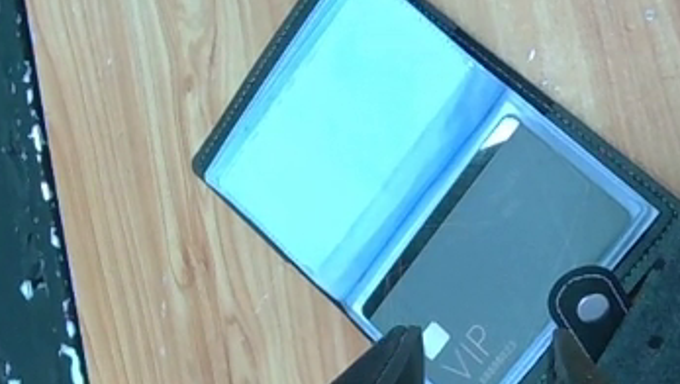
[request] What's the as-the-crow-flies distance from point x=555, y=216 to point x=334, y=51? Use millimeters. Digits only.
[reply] 98
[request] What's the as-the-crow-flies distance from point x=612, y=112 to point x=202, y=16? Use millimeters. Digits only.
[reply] 166
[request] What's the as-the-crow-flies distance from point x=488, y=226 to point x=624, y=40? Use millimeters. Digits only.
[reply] 74
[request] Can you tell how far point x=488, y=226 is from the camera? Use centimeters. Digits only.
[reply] 27.1
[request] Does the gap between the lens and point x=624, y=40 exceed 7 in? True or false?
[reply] True
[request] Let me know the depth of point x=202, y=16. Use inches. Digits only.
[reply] 13.6
